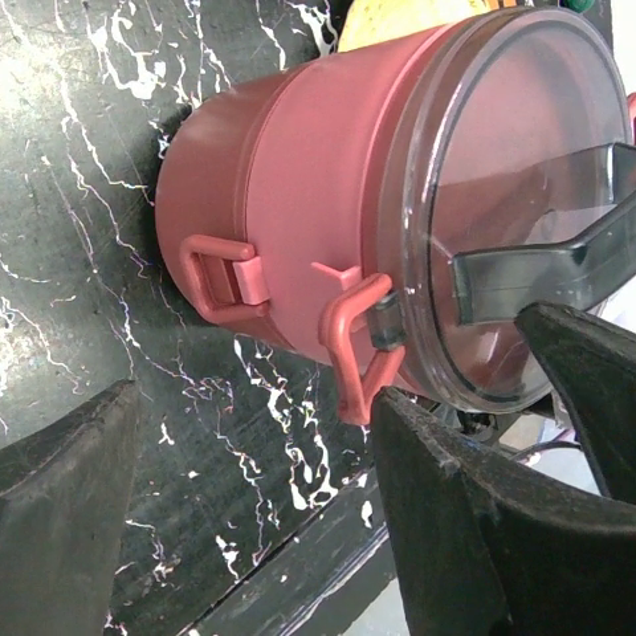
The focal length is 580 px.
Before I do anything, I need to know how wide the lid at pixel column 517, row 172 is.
Around 8.2 cm across.
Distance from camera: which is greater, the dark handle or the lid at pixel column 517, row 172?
I'd go with the lid.
